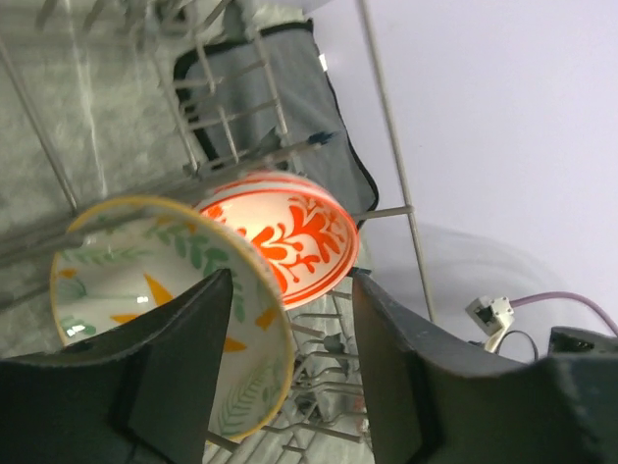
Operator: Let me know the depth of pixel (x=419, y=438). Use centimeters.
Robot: 6.8
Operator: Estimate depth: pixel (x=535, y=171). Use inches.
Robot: 19.1
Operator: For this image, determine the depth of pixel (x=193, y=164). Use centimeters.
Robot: 31.4
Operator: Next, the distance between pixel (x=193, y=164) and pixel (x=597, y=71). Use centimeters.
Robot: 44.3
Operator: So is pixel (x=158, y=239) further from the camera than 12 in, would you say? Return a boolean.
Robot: False
